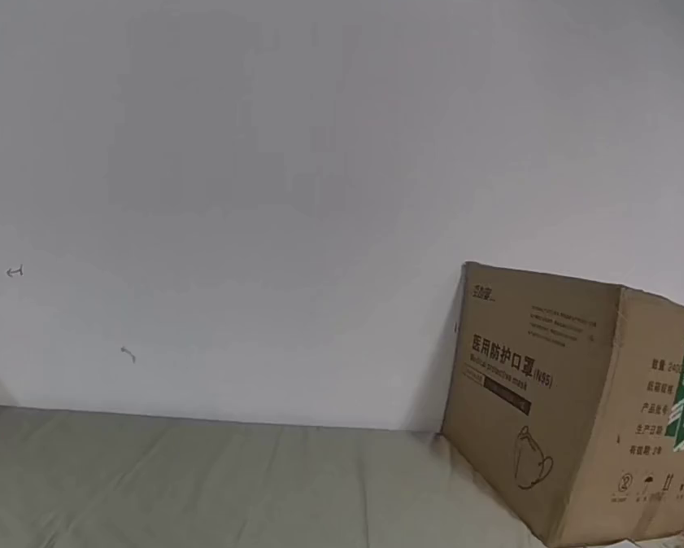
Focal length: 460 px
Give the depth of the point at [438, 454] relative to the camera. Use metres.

1.149m

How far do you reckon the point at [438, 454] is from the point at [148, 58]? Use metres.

1.285m

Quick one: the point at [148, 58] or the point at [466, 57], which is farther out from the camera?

the point at [466, 57]

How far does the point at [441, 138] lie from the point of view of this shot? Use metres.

1.312m

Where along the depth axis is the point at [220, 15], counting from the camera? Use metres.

1.153m

